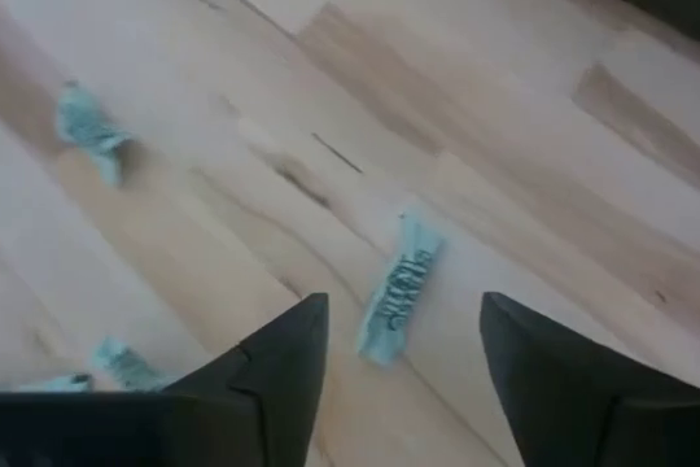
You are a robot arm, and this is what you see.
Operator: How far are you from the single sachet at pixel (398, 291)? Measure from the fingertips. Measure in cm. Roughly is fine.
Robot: Distance from the fingertips to the single sachet at pixel (398, 291): 5 cm.
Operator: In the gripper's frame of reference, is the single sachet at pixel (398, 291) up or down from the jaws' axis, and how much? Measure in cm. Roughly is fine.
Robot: Go 2 cm down.
